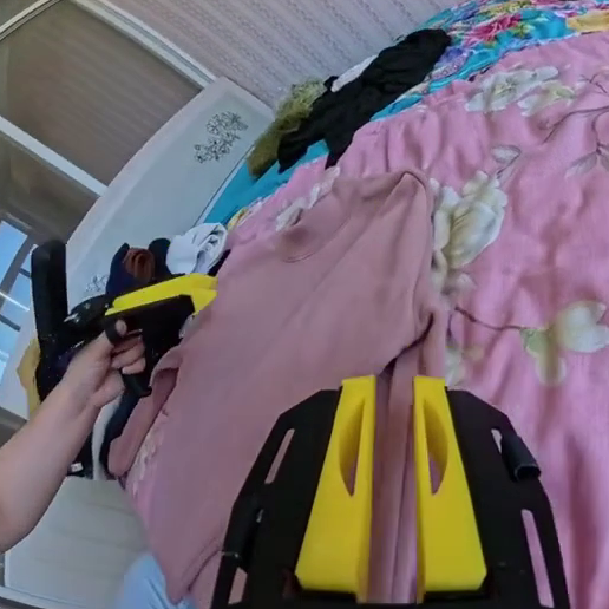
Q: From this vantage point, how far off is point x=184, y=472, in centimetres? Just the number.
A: 37.4
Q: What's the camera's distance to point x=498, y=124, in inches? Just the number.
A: 10.7
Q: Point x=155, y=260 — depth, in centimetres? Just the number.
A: 70.8
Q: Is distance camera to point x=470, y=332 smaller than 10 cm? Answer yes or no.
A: No.
